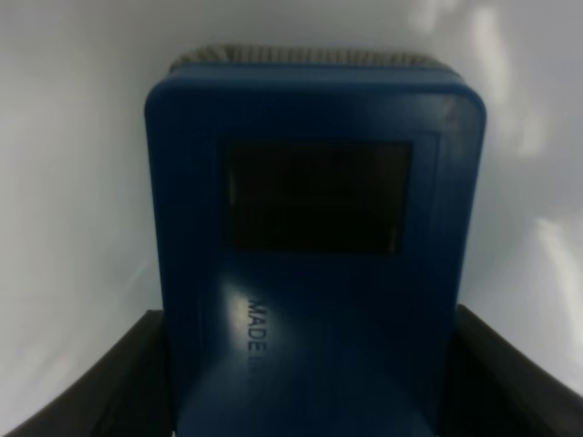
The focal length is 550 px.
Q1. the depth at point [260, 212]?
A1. Approx. 9.2 centimetres.

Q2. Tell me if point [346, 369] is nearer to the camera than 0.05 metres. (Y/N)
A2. N.

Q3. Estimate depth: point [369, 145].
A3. Approx. 8.8 centimetres.

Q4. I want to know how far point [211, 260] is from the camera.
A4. Approx. 9.5 centimetres.

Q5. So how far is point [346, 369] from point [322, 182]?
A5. Approx. 3.6 centimetres.

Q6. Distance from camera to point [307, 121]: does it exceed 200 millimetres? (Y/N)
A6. N.

